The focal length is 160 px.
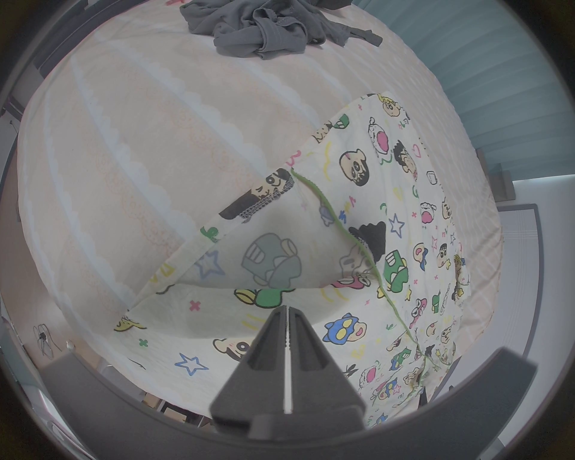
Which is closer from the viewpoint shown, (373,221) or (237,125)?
(237,125)

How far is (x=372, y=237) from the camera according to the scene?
0.141m

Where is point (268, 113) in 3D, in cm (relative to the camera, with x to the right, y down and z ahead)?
(-1.7, -10.7, 11.9)

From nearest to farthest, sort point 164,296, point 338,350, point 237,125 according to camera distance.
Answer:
point 164,296
point 237,125
point 338,350

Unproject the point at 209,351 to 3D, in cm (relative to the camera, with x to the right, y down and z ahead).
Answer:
(-6.2, 9.7, 9.5)

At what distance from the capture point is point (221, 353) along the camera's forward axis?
9.8cm

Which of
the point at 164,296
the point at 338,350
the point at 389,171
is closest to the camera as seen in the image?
the point at 164,296

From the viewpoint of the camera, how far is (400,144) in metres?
0.170

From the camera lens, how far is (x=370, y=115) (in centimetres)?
15.4

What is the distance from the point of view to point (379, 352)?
15.3 centimetres

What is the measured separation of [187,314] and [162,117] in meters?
0.162

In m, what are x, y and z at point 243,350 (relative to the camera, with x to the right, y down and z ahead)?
(-0.036, 0.098, 0.104)

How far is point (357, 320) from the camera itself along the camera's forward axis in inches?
5.42

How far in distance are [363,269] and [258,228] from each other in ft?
0.353

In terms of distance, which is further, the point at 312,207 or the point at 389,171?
the point at 389,171

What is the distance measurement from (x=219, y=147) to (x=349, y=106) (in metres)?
0.155

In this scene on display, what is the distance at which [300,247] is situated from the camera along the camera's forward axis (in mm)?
124

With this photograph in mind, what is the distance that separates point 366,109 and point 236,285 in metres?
0.244

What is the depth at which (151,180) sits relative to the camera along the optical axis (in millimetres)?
91

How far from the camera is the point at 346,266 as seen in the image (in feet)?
0.445

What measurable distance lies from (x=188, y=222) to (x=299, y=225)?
0.084m

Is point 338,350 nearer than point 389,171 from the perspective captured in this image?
Yes

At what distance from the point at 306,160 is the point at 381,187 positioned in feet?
0.299
